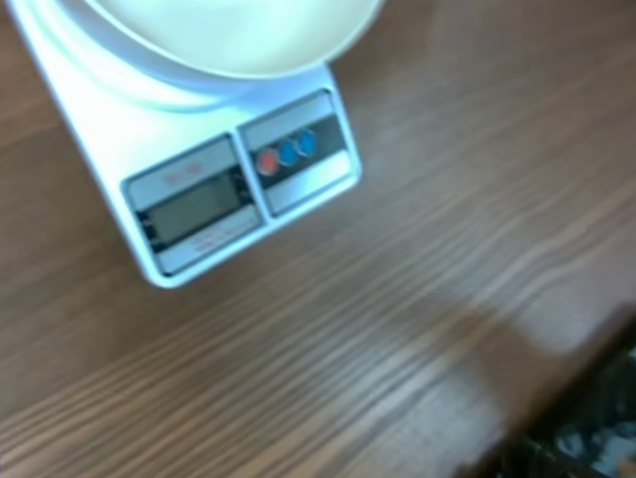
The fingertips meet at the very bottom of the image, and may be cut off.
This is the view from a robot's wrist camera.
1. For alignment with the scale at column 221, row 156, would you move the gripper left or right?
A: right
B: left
B
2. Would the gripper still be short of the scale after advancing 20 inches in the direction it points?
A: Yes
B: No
B
